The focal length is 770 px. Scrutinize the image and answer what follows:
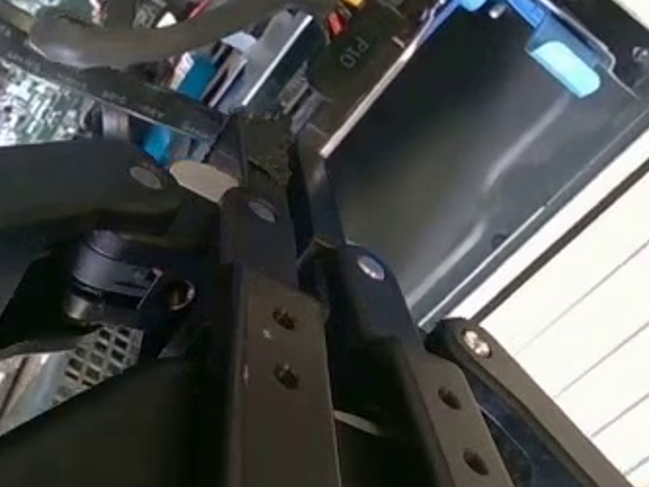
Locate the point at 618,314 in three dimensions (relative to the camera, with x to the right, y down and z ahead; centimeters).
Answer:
(14.8, 3.5, 41.0)

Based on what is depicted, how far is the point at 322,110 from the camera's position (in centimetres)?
17.7

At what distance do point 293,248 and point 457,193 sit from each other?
120mm

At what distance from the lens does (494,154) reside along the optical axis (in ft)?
0.718

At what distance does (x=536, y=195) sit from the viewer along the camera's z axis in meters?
0.191

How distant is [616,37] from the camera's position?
165 millimetres

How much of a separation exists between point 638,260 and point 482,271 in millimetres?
231

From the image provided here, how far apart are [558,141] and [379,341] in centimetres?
11.3

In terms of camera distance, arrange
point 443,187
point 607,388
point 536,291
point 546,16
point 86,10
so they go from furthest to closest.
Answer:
point 607,388 > point 536,291 > point 86,10 > point 443,187 > point 546,16

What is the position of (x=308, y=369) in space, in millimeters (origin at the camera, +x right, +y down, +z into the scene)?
(-2, 14, 87)

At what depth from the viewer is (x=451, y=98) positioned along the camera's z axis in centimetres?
25.6

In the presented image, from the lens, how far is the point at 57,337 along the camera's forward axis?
0.101 metres

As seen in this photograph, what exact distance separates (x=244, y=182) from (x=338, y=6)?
52mm

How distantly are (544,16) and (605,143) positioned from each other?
1.26 inches

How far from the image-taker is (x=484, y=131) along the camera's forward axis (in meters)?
0.230

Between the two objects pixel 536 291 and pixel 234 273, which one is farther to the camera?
pixel 536 291

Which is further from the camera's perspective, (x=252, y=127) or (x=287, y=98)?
(x=287, y=98)

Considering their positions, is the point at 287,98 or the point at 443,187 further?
the point at 443,187

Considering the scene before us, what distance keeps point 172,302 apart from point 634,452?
16.77 inches

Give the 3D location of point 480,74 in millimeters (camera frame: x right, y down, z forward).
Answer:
(49, -54, 248)

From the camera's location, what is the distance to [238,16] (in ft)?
0.472

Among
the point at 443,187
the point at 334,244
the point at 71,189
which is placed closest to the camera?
the point at 71,189

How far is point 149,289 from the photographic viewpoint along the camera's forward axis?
0.348ft
